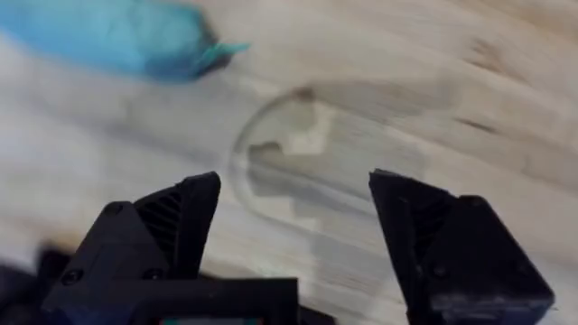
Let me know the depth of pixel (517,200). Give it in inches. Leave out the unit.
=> 14.9
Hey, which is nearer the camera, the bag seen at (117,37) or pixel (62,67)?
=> bag seen at (117,37)
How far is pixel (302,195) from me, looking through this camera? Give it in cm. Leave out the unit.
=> 38.1
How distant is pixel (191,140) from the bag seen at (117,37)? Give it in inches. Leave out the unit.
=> 5.2
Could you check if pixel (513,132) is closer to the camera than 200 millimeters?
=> No
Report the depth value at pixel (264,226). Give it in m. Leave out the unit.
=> 0.390
